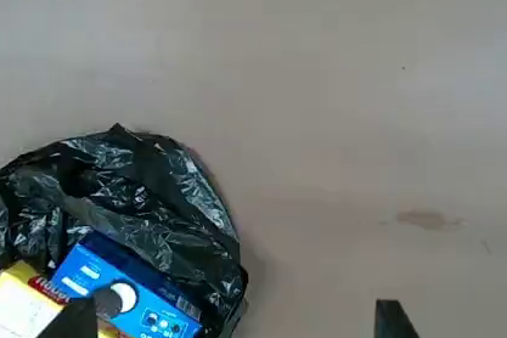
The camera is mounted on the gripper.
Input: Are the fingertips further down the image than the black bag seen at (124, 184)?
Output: yes
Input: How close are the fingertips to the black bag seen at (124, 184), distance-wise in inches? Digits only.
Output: 14.4
